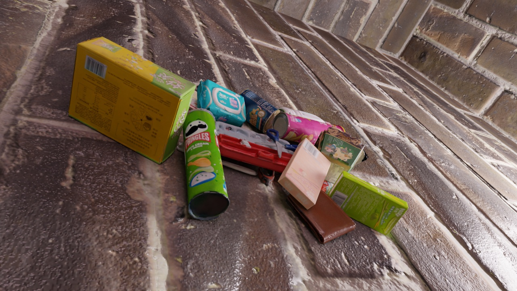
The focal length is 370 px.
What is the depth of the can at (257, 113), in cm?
99.6
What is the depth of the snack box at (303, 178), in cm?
78.1
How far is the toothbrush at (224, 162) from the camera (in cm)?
78.4
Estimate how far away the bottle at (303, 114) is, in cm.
107.5
